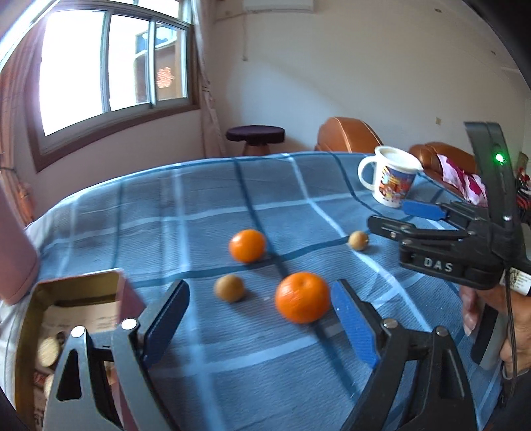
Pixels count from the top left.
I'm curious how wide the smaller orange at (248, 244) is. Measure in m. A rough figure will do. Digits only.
0.04
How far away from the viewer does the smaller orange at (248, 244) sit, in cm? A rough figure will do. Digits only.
22
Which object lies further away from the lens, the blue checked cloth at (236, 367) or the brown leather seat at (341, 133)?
brown leather seat
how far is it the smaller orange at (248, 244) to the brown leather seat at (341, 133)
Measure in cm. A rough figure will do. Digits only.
124
